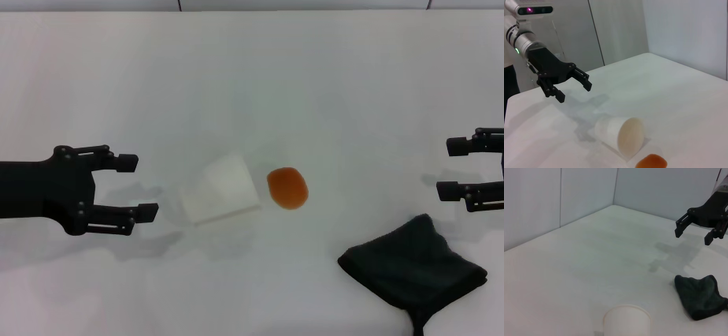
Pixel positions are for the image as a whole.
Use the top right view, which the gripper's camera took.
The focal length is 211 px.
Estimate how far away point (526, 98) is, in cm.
73.6
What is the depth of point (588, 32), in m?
1.70
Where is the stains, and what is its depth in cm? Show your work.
Pixel: (651, 161)
Endpoints: (639, 160), (666, 160)
Span in the image = 666 - 639 = 27 px
Physical span ≈ 4.7 cm
Depth = focal length · physical span / span in the image = 211 · 4.7 / 27 = 36.7 cm
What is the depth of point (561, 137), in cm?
50.2
